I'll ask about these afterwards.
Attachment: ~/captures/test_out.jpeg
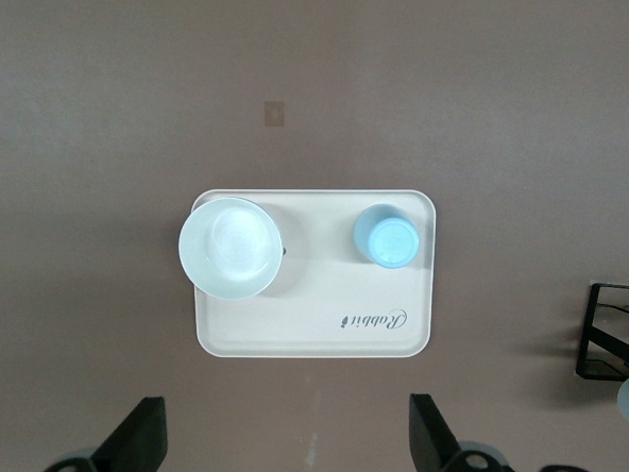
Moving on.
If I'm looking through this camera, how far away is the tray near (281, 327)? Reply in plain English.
The camera is separated from the tray near (281, 327) by 54.6 centimeters.
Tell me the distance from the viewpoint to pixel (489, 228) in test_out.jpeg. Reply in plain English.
The range from the camera to pixel (489, 228) in test_out.jpeg is 52.8 centimeters.
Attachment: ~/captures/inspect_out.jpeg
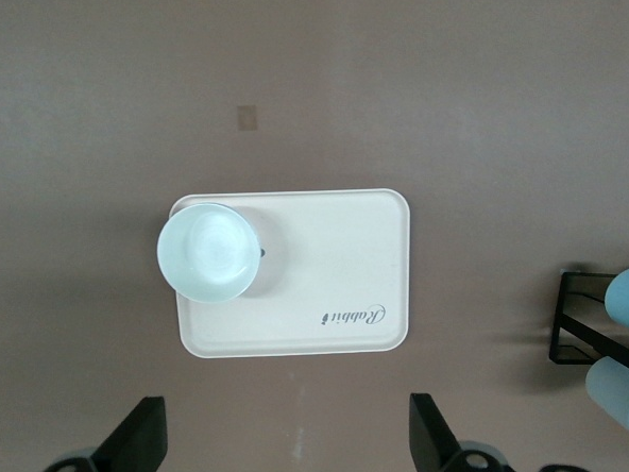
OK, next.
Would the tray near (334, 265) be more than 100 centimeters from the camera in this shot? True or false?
false
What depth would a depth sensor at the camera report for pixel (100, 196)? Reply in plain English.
In camera coordinates, pixel (100, 196) has a depth of 52.5 centimeters.
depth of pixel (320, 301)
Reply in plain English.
The camera sees pixel (320, 301) at a depth of 55.4 centimeters.
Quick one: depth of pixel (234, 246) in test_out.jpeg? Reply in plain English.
Along the camera's viewing axis, pixel (234, 246) in test_out.jpeg is 51.5 centimeters out.
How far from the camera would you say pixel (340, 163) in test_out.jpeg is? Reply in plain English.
Measured from the camera, pixel (340, 163) in test_out.jpeg is 51.7 centimeters away.
